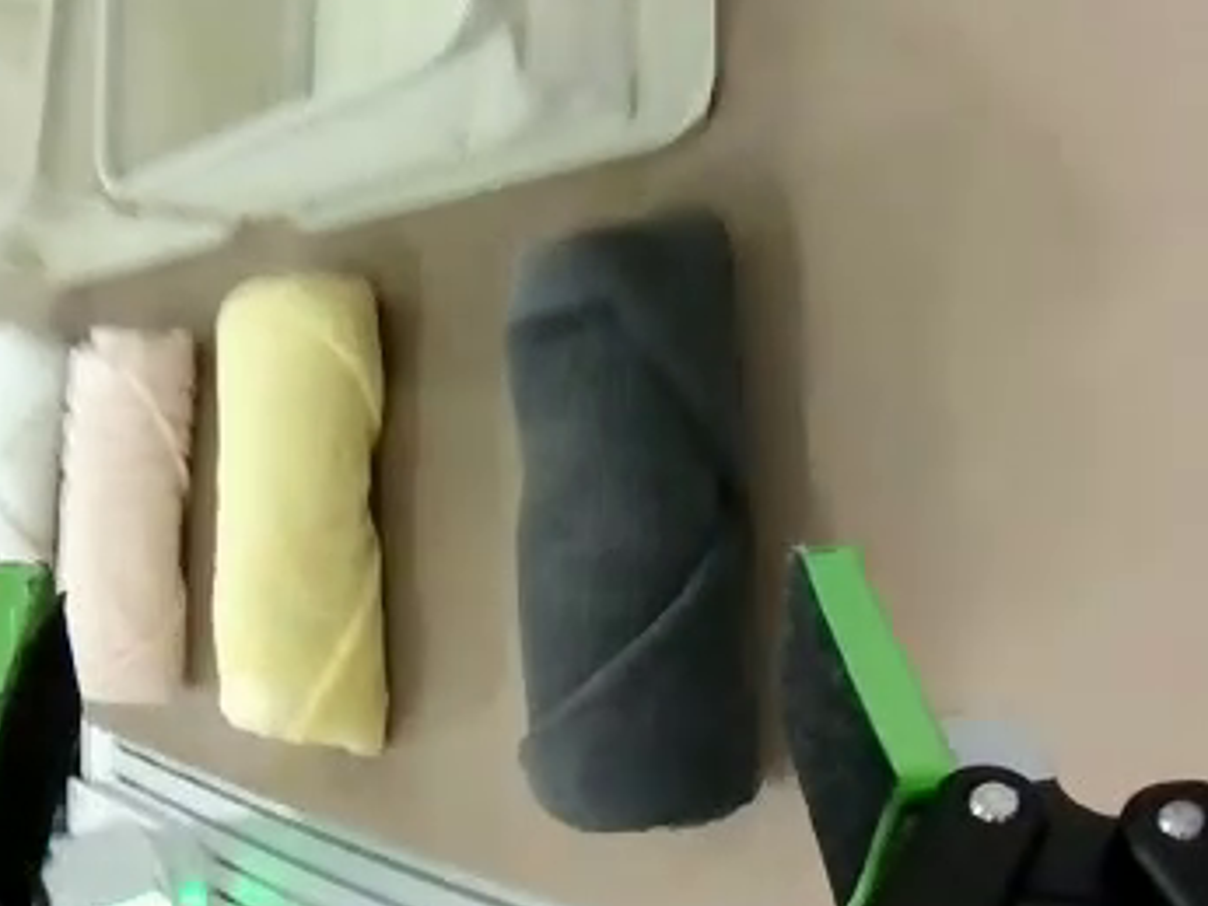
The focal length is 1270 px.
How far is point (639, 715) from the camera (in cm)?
39.3
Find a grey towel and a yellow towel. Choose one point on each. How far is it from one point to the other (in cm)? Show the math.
Grey towel: at (628, 313), depth ~ 41.5 cm
Yellow towel: at (299, 348), depth ~ 56.9 cm
Gap across the image ~ 12.8 cm
Depth gap = 56.9 - 41.5 = 15.4 cm
Distance = sqrt(gap across the image**2 + depth gap**2) = sqrt(12.8**2 + 15.4**2) = 20.0 cm
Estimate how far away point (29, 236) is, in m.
0.75
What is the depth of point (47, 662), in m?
0.12
